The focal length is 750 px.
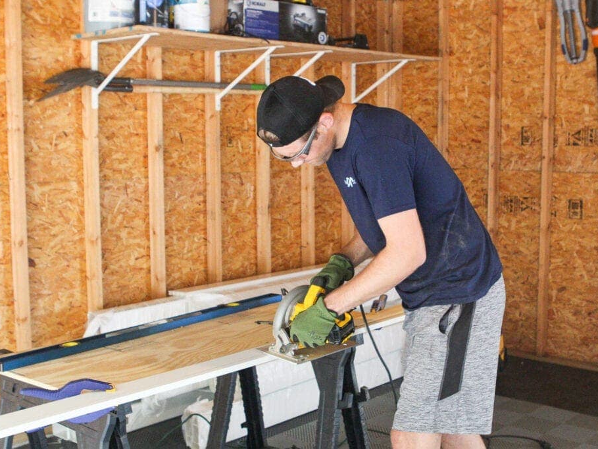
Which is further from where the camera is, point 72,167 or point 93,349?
point 72,167

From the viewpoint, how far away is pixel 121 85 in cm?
364

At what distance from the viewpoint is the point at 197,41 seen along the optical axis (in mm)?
3575

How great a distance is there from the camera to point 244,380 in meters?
2.72

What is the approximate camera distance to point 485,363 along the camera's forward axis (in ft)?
7.14

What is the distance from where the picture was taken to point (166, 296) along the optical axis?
4019mm

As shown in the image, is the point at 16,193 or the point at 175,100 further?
the point at 175,100

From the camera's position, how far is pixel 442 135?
16.7 feet

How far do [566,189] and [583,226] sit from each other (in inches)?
9.6

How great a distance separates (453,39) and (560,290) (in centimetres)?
178

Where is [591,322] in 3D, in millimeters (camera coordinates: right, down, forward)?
(1783, 596, 4576)

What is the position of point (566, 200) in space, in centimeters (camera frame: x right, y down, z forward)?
(165, -15, 461)

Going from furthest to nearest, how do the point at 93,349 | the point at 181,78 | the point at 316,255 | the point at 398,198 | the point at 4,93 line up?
1. the point at 316,255
2. the point at 181,78
3. the point at 4,93
4. the point at 93,349
5. the point at 398,198

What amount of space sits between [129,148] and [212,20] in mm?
771

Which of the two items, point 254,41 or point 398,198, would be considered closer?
point 398,198

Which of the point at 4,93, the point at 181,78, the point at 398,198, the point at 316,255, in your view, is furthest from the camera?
the point at 316,255

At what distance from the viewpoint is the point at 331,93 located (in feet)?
7.00

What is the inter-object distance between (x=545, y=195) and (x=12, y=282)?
312 centimetres

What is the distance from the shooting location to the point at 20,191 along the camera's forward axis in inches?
133

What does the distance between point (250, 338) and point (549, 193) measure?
9.44 ft

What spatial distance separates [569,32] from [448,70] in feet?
2.84

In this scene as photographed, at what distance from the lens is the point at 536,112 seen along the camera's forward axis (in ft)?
15.4

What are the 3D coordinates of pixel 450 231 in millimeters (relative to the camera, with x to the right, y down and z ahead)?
(424, 19, 2103)
